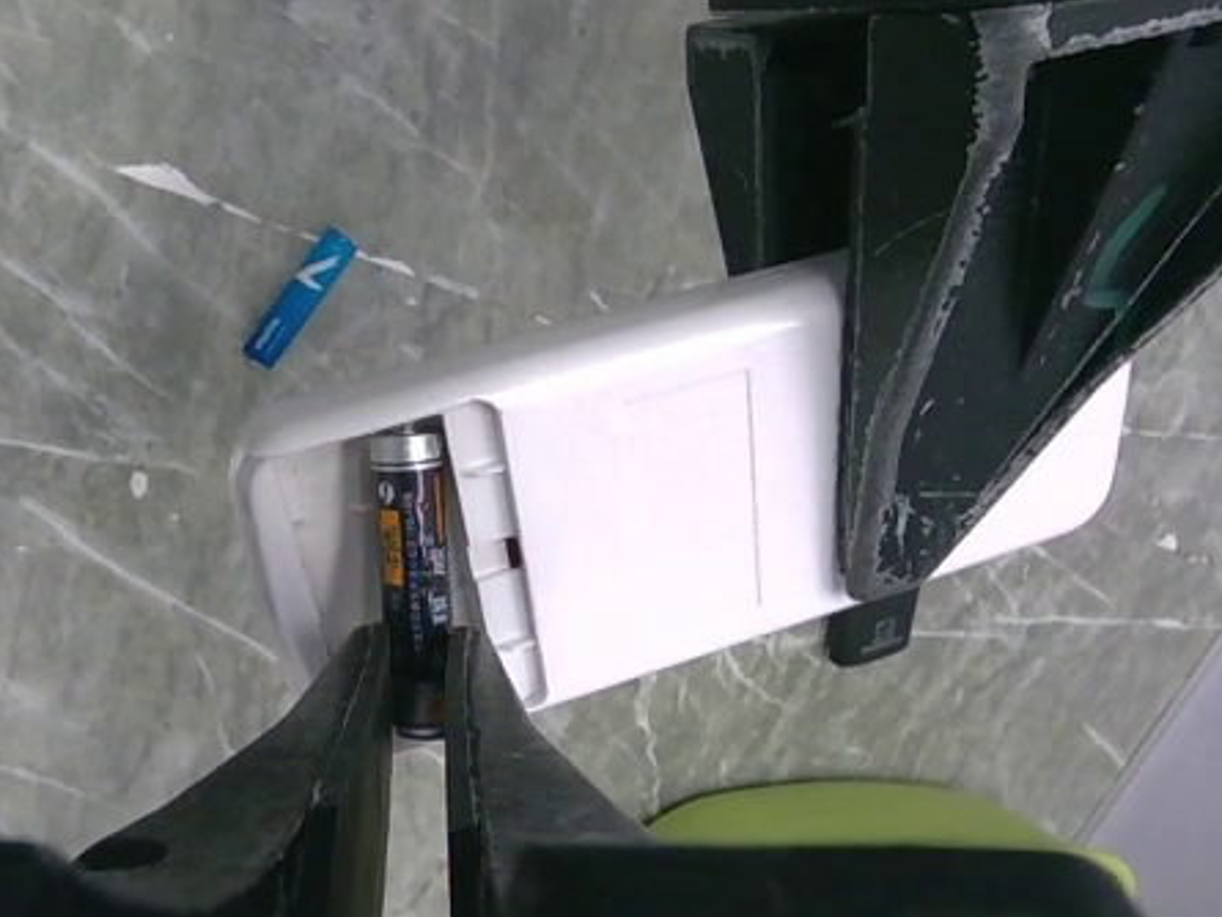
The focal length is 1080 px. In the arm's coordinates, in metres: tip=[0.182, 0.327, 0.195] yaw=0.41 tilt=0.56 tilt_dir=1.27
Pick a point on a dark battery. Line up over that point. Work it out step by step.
Dark battery: pixel (402, 454)
Where the gripper would land: (196, 313)
Gap right in the image: about -0.001 m
Gap up in the image: about 0.030 m (measured parallel to the ground, though from here the point appears below the landing spot)
Image right, in the arm's axes = (cos(yaw), sin(yaw)) = (cos(0.41), sin(0.41)) = (0.917, 0.399)
Image up, in the arm's axes = (-sin(yaw), cos(yaw)) = (-0.399, 0.917)
Move = gap right * image right + gap up * image up = -0.001 * (0.917, 0.399) + 0.030 * (-0.399, 0.917) = (-0.013, 0.027) m
Goal = tip + move = (0.182, 0.327) + (-0.013, 0.027) = (0.169, 0.354) m
Distance to move = sqrt((-0.013)^2 + 0.027^2) = 0.030 m
Lined up before the move (within 0.02 m)? 0.030 >= 0.02, so no
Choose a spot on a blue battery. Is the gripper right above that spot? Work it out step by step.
Blue battery: pixel (330, 256)
Where the gripper would land: (196, 313)
Gap right in the image: about 0.037 m
Gap up in the image: about 0.015 m
Image right, in the arm's axes = (cos(yaw), sin(yaw)) = (cos(0.41), sin(0.41)) = (0.917, 0.399)
Image up, in the arm's axes = (-sin(yaw), cos(yaw)) = (-0.399, 0.917)
Move = gap right * image right + gap up * image up = 0.037 * (0.917, 0.399) + 0.015 * (-0.399, 0.917) = (0.028, 0.029) m
Goal = tip + move = (0.182, 0.327) + (0.028, 0.029) = (0.210, 0.356) m
Distance to move = sqrt(0.028^2 + 0.029^2) = 0.040 m
Lined up (within 0.02 m)? 0.040 >= 0.02, so no
